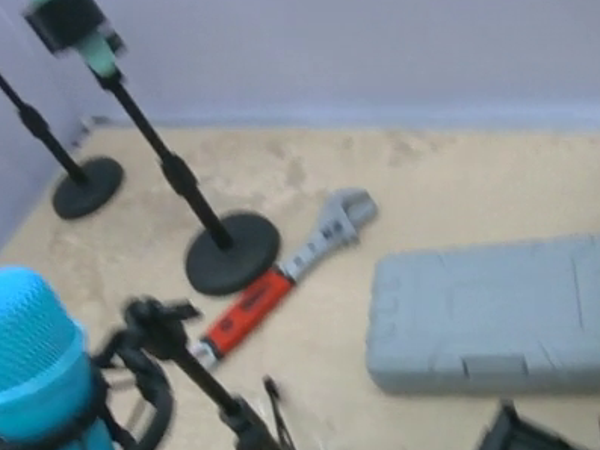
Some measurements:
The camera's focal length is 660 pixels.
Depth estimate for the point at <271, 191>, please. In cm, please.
Roughly 62.6 centimeters.
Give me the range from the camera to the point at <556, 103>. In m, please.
Roughly 0.571 meters.
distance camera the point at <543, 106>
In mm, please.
Roughly 576 millimeters.
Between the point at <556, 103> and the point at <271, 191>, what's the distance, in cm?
Roughly 26.0 centimeters.
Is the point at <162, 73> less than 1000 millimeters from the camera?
Yes.
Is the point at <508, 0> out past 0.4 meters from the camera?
Yes.
